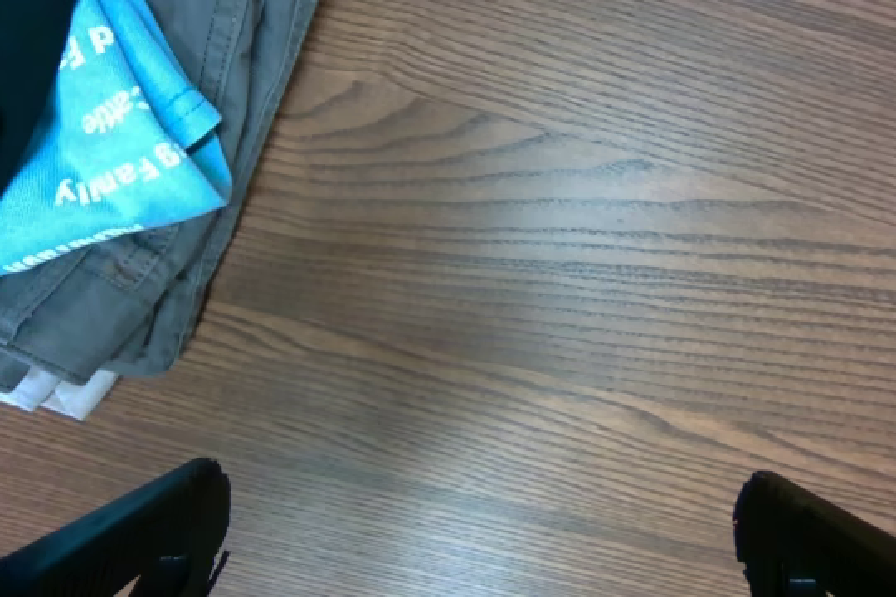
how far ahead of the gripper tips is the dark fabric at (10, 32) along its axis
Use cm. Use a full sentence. Only counting the approach direction, the dark fabric at (10, 32) is forward of the fingertip plane by 11.3 centimeters.
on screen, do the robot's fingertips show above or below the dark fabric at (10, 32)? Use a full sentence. The robot's fingertips appear below the dark fabric at (10, 32) in the photo.
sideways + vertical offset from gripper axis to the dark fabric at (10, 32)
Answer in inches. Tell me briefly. Move 5.8 inches left and 2.9 inches up.
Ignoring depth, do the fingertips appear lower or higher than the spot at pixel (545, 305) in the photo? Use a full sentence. In the photo, the fingertips appear lower than the spot at pixel (545, 305).
